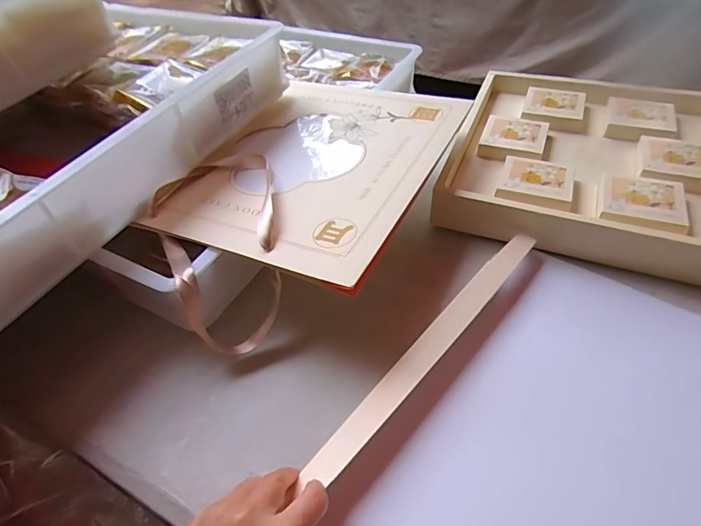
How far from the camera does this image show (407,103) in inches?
23.87

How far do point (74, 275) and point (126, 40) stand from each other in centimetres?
38.9

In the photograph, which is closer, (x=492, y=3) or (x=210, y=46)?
(x=210, y=46)

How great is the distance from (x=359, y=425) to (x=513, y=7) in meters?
2.127

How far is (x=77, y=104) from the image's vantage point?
1.892 feet

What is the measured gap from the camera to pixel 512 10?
1.939 metres

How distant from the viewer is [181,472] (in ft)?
1.275

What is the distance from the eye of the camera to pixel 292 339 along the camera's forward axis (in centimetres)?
48.4

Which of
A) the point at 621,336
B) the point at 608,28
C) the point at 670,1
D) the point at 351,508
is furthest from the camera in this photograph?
the point at 608,28

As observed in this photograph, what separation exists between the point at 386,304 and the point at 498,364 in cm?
14.6

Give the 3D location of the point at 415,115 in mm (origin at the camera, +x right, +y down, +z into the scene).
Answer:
(87, -197, 583)

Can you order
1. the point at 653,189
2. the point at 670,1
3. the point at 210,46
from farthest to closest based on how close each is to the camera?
the point at 670,1 > the point at 210,46 > the point at 653,189

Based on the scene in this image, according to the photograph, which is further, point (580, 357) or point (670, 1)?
point (670, 1)

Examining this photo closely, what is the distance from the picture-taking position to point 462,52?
7.027 ft

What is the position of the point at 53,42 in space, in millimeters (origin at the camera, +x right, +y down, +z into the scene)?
(-353, -262, 521)

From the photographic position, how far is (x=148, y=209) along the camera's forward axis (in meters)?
0.493

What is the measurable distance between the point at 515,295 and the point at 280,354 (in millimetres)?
266

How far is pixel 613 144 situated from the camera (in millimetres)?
633

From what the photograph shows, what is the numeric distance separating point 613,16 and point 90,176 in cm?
218.2

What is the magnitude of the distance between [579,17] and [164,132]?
6.769 feet

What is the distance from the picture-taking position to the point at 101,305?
1.700 ft

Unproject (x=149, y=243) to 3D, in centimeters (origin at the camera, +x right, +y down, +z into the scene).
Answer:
(-23.3, -2.3, 50.7)

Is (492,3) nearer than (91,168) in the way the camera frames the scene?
No
